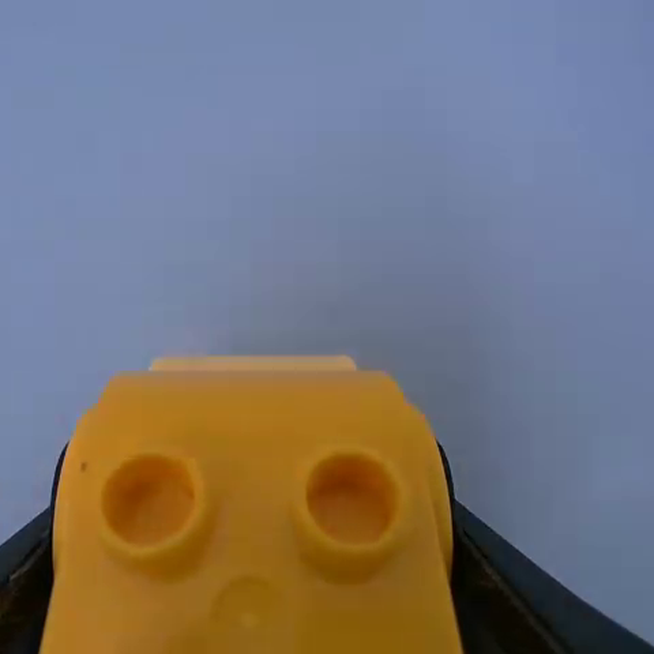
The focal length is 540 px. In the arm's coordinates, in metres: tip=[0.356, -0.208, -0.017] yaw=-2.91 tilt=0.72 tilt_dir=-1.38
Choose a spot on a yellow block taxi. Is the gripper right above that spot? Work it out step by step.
Yellow block taxi: at (247, 600)
Where the gripper would land: (256, 529)
Error right in the image ≈ -0.002 m
Error up in the image ≈ -0.005 m
Image right, in the arm's axes = (cos(yaw), sin(yaw)) = (cos(-2.91), sin(-2.91)) = (-0.973, -0.230)
Image up, in the arm's axes = (-sin(yaw), cos(yaw)) = (0.230, -0.973)
Move = error right × image right + error up × image up = -0.002 × (-0.973, -0.230) + (-0.005) × (0.230, -0.973) = (0.001, 0.005) m
Goal = tip + move = (0.356, -0.208) + (0.001, 0.005) = (0.357, -0.203) m
Distance to move = √(0.001² + 0.005²) = 0.005 m
Lined up (within 0.02 m)? 0.005 < 0.02, so yes
